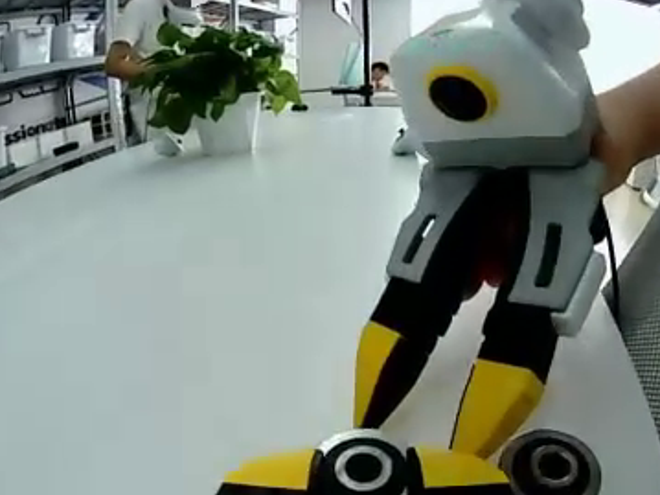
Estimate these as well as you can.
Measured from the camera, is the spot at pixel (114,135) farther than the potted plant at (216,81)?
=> yes
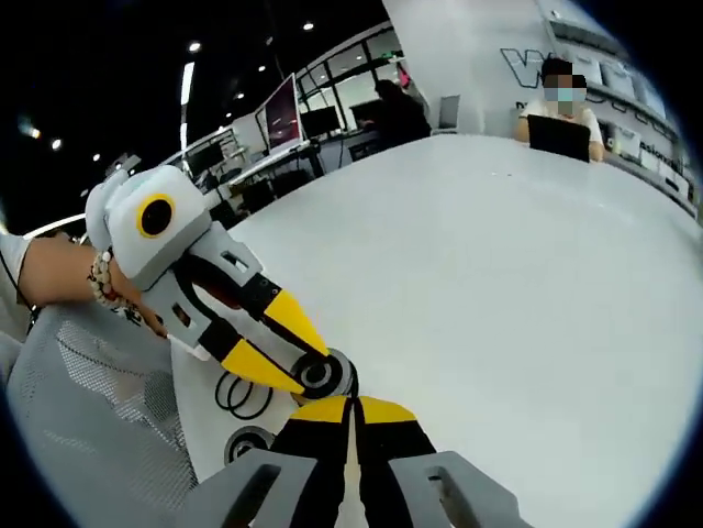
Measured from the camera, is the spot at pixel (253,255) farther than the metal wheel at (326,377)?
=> yes
